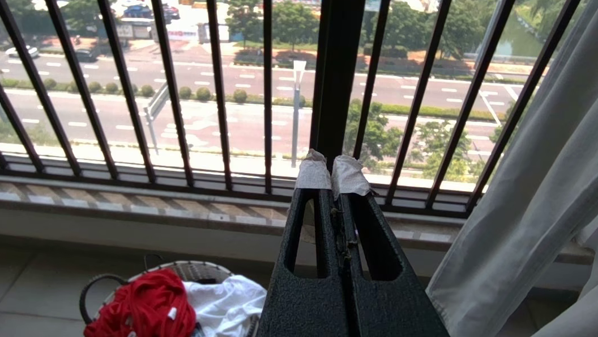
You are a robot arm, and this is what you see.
the camera and the pale grey-blue garment near (551, 201) less than 860 mm apart? Yes
What's the camera's distance to the laundry basket near (201, 270)? No need to be exact. Approx. 1005 mm
Camera distance of the spot at (544, 287)? No need to be exact. Approx. 1292 mm
Find the depth of the spot at (78, 144). No need to be exact. Approx. 1226 mm
what depth is the spot at (515, 186) at
No need to be exact. Approx. 612 mm
Say the depth of the spot at (112, 308). No need to be exact. Approx. 805 mm
Can you tell if the spot at (175, 172) is more than 700 mm away from the camera? Yes
What depth does the camera see the spot at (103, 135) at? No need to be exact. Approx. 1150 mm
